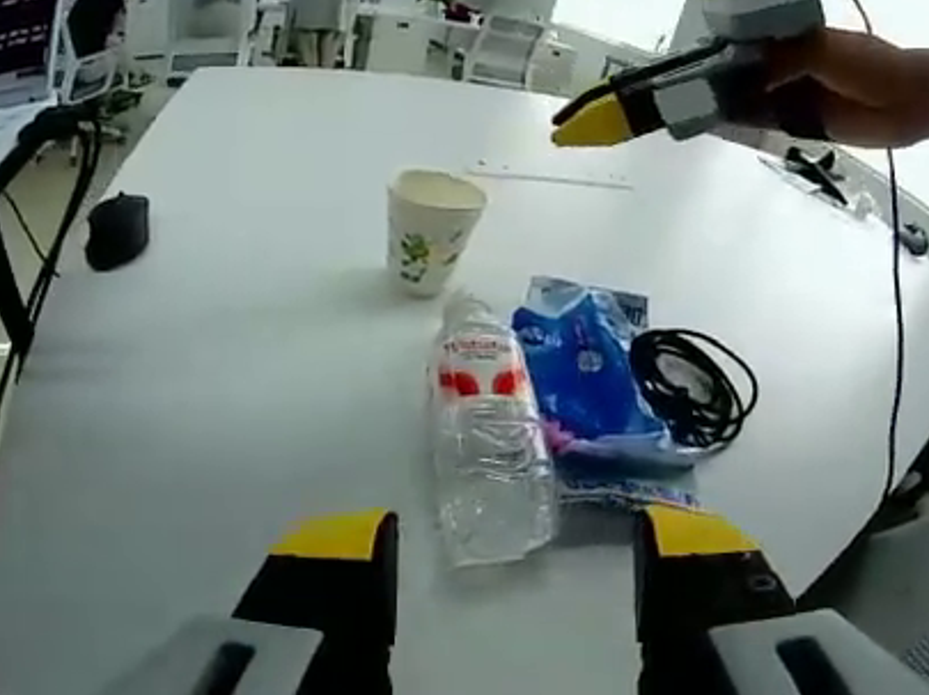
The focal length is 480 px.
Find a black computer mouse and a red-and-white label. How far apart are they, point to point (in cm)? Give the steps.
Black computer mouse: at (115, 228), depth ≈ 28.6 cm
Red-and-white label: at (480, 370), depth ≈ 24.2 cm
Difference across the image ≈ 31.9 cm
Depth difference = 28.6 − 24.2 = 4.4 cm
Total distance = √(difference across the image² + depth difference²) = √(31.9² + 4.4²) = 32.2 cm
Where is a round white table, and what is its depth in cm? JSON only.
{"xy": [228, 329], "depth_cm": 28.1}
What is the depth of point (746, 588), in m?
0.066
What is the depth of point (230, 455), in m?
0.214
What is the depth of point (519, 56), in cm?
309.6
